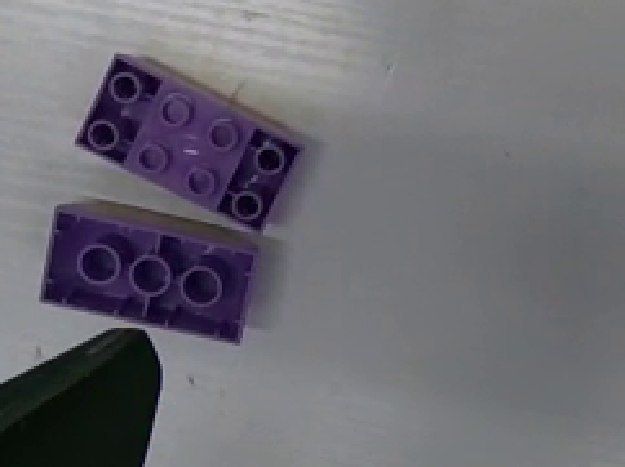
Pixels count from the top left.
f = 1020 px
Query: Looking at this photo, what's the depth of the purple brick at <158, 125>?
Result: Around 310 millimetres.
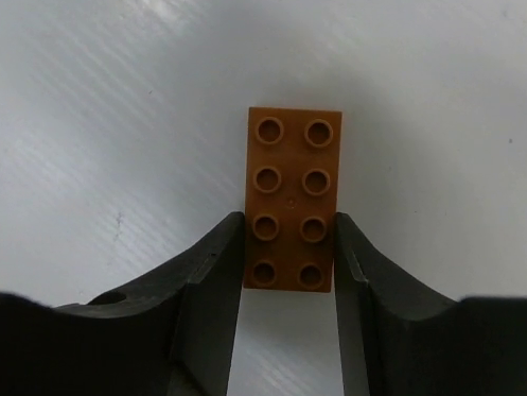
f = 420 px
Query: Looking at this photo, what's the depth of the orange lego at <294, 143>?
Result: Around 138 millimetres.
